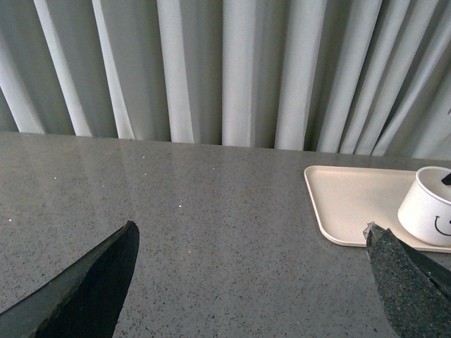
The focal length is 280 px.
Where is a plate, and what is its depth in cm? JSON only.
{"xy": [349, 204], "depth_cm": 50.2}
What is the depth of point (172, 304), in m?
0.33
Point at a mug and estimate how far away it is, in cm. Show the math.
Location: (430, 207)
Opposite edges: (424, 167), (424, 241)
Span in the image = 241 − 167 = 74 px
Real span ≈ 11.3 cm
Distance = focal length × real span / span in the image = 280 × 11.3 / 74 = 42.8 cm
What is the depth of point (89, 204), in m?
0.49
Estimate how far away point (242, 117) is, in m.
0.65
